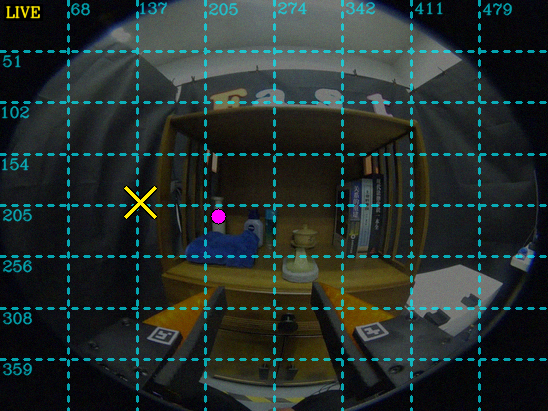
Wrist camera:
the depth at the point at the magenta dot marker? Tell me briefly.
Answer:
The camera is 612 mm from the point at the magenta dot marker.
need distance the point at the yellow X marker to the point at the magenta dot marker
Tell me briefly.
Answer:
That's roughly 649 mm.
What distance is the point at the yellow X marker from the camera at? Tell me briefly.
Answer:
886 mm, roughly.
